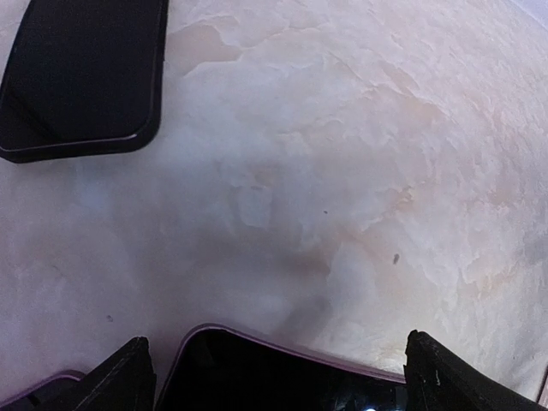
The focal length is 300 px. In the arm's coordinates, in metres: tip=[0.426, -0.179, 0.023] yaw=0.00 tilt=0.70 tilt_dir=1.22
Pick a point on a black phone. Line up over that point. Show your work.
Black phone: at (80, 89)
Spot straight below the gripper: (268, 345)
Error right in the image ≈ -0.077 m
Error up in the image ≈ 0.097 m
Image right, in the arm's axes = (cos(yaw), sin(yaw)) = (cos(0.00), sin(0.00)) = (1.000, 0.000)
Image up, in the arm's axes = (-sin(yaw), cos(yaw)) = (0.000, 1.000)
Move = error right × image right + error up × image up = -0.077 × (1.000, 0.000) + 0.097 × (0.000, 1.000) = (-0.077, 0.097) m
Goal = tip + move = (0.426, -0.179) + (-0.077, 0.097) = (0.349, -0.082) m
Distance to move = √((-0.077)² + 0.097²) = 0.124 m
Lined up before moving (within 0.02 m)? 0.124 ≥ 0.02, so no
